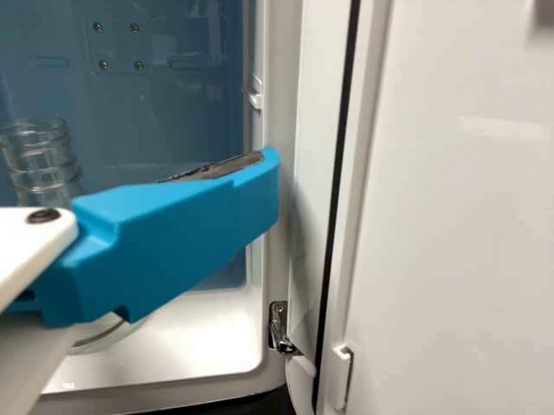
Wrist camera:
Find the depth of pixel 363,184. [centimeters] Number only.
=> 14.5
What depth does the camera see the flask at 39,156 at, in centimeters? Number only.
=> 20.9
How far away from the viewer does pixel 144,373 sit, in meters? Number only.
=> 0.229
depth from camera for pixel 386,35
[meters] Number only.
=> 0.124
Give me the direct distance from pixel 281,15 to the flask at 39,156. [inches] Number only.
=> 5.9
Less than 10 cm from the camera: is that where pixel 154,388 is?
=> no
